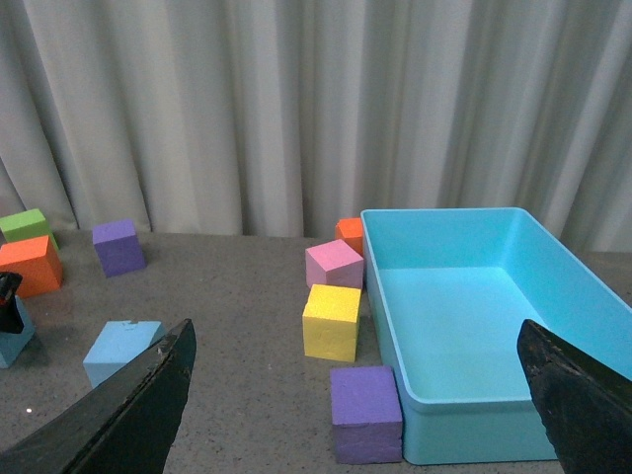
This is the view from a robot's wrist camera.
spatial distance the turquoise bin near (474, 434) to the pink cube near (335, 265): 25.5 centimeters
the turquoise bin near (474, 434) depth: 31.5 centimeters
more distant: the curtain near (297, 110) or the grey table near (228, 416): the curtain
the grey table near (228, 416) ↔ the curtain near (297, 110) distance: 44.5 centimeters
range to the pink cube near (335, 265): 51.2 centimeters
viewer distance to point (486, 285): 57.5 centimeters
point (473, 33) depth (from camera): 54.4 centimeters
